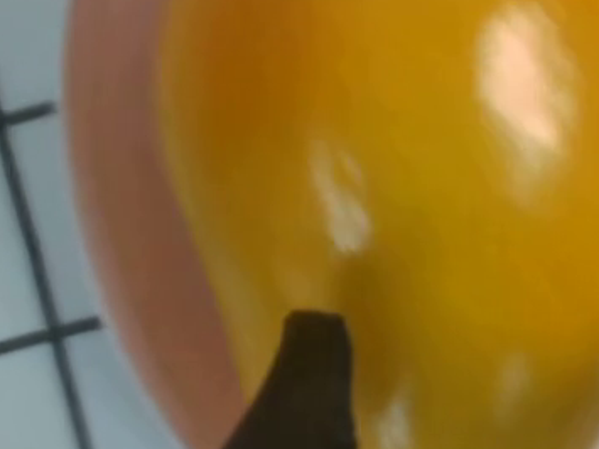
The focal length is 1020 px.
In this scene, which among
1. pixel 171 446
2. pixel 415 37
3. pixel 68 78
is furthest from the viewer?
pixel 171 446

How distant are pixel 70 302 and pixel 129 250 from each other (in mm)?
22

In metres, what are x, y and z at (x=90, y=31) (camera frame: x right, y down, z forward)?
(-0.035, -0.033, 0.171)

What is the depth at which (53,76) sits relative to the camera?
188mm

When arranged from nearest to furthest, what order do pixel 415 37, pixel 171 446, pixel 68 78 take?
pixel 415 37 < pixel 68 78 < pixel 171 446

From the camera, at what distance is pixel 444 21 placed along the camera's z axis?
0.418ft

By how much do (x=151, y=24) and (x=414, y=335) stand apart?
0.259 ft

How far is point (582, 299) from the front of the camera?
0.438 feet

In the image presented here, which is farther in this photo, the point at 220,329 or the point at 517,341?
the point at 220,329

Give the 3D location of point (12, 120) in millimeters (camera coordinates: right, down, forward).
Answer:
(-53, -19, 188)

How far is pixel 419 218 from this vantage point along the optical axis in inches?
5.04

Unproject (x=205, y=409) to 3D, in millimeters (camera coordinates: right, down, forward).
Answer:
(-16, 32, 175)

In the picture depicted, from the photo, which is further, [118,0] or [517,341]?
[118,0]

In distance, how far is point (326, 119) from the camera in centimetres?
12.7

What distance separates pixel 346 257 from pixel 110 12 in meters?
0.070

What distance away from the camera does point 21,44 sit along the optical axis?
0.615 ft

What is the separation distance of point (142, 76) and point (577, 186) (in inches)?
3.15

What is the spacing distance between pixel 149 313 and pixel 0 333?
0.112ft

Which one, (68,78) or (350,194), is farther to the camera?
(68,78)

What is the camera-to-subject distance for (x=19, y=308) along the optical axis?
0.626 ft

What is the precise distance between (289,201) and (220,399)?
0.060 m

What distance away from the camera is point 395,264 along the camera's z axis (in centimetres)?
12.9

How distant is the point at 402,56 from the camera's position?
0.127 meters
